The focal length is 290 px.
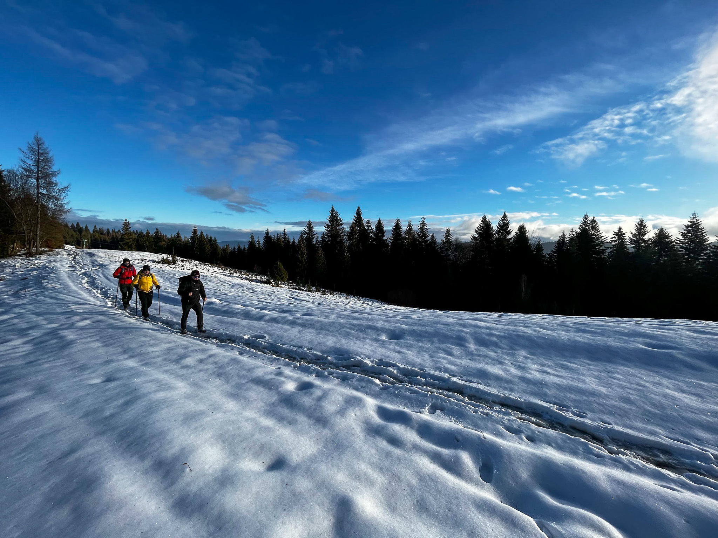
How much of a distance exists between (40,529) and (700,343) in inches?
362

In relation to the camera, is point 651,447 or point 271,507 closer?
point 271,507

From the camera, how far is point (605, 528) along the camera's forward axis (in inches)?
90.1

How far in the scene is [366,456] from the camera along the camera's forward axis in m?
3.10

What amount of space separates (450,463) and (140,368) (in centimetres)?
568

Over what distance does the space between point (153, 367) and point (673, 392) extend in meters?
8.63

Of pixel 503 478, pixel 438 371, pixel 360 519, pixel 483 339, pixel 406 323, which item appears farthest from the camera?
pixel 406 323

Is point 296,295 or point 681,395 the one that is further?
point 296,295

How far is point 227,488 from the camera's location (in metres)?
2.61

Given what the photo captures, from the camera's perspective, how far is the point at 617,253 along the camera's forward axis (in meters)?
32.4

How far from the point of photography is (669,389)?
4188 mm

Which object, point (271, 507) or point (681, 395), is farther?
point (681, 395)

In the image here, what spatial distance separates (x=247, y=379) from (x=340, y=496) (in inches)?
120

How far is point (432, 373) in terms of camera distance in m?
5.21

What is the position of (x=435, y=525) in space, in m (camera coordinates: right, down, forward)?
(0.62, 2.07, 2.31)

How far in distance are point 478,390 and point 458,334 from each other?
2.46 m

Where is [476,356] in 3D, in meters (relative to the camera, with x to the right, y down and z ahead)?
(2.40, 1.78, 5.82)

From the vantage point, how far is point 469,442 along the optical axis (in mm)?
3336

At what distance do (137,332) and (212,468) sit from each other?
23.3ft

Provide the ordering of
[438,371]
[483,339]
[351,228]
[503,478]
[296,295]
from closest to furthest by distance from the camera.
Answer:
[503,478] < [438,371] < [483,339] < [296,295] < [351,228]

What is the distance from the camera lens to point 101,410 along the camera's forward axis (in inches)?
156

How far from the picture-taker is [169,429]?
344 centimetres

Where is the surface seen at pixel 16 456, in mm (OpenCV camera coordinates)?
(-3757, 2055, 3145)
